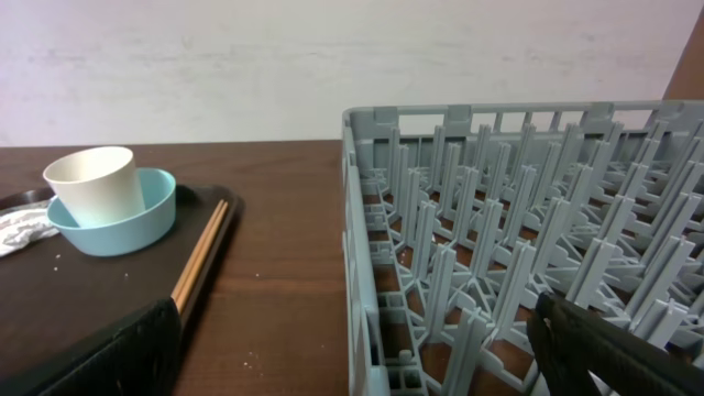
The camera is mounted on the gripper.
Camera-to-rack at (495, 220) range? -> 10.9 in
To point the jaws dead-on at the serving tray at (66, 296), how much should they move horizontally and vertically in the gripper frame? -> 9.9 in left, 5.5 in down
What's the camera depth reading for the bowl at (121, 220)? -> 13.2 in
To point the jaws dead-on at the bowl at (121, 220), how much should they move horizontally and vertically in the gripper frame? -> 8.5 in left, 3.5 in down
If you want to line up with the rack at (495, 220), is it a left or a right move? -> right
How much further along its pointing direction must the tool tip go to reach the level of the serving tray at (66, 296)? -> 6.9 in
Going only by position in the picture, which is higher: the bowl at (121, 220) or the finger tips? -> the bowl at (121, 220)
